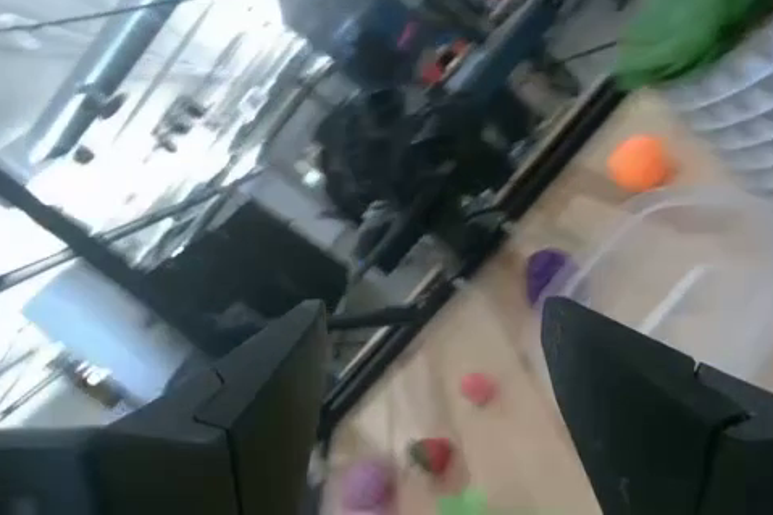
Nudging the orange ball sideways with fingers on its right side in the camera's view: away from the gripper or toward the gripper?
toward the gripper

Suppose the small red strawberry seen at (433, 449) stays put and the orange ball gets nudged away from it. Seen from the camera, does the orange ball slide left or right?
right

